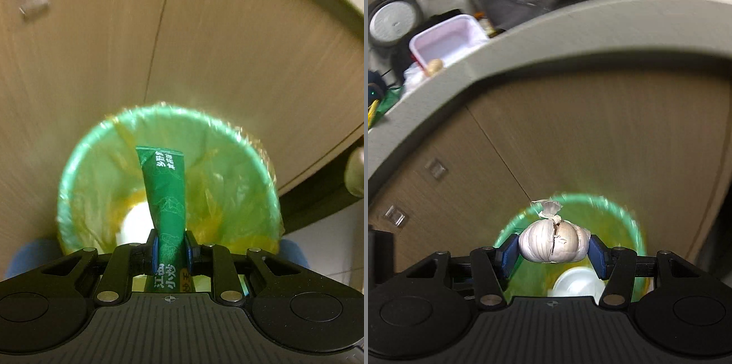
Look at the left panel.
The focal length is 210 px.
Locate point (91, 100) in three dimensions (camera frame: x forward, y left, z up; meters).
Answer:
(0.265, 0.127, 0.117)

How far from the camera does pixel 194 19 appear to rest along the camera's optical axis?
0.699 feet

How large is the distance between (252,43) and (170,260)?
10.48 inches

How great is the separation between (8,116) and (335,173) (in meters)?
0.56

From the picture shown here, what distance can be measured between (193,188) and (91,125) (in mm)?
244

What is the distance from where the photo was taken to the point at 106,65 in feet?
0.82

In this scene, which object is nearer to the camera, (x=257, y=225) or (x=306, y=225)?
(x=257, y=225)

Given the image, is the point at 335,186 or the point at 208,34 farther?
the point at 335,186

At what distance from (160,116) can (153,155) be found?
153 mm

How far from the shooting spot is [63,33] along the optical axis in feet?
0.46

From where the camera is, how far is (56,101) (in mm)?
194

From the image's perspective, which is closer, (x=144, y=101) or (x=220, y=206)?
(x=144, y=101)

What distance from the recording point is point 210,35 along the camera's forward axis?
22.6 cm

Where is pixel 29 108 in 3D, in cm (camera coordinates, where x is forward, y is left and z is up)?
(15.5, 14.7, 7.3)

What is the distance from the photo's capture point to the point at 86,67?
8.40 inches

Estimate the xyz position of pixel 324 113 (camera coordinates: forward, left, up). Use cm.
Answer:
(25.8, -22.1, 10.6)

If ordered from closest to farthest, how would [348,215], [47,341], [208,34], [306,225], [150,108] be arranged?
[47,341]
[208,34]
[150,108]
[348,215]
[306,225]

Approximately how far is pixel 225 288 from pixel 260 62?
0.916 feet

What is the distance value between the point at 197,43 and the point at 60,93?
0.19 metres

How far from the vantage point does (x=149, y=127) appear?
332mm

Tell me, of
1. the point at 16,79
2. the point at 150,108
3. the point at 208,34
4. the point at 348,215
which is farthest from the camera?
the point at 348,215

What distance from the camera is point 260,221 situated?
0.32 metres

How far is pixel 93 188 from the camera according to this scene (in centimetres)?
31.0
